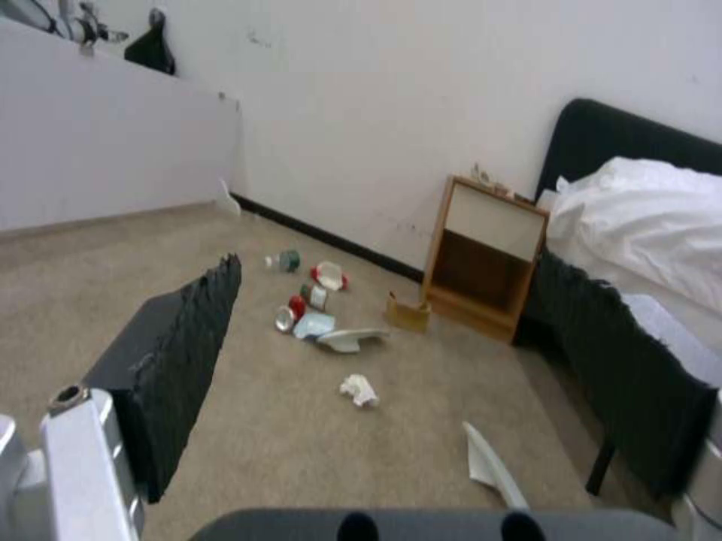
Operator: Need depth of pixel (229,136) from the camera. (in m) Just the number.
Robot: 1.855
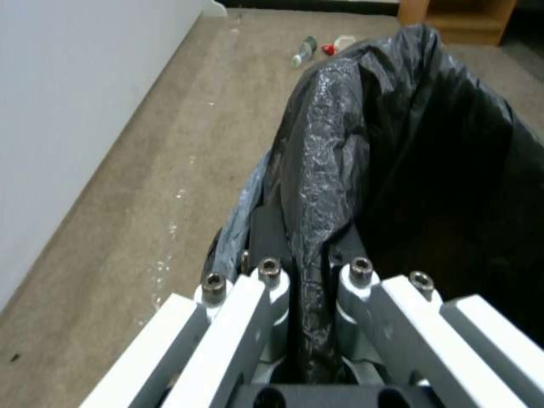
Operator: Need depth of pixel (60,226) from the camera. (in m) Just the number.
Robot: 0.625
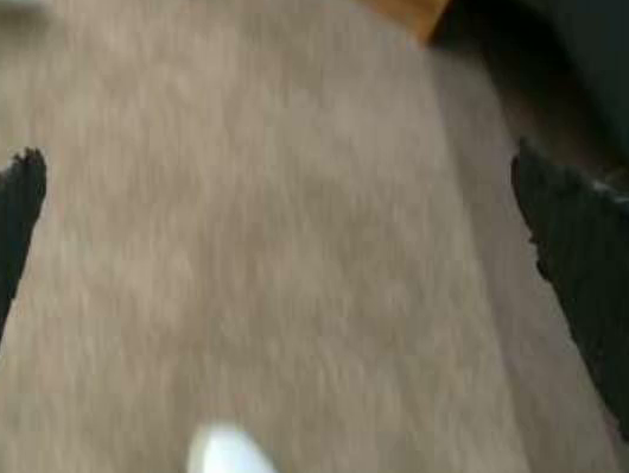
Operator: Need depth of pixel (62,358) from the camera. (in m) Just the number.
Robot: 0.378
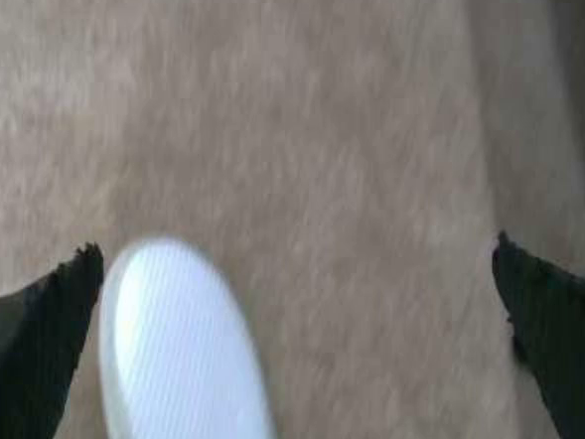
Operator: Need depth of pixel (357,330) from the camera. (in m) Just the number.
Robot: 0.369
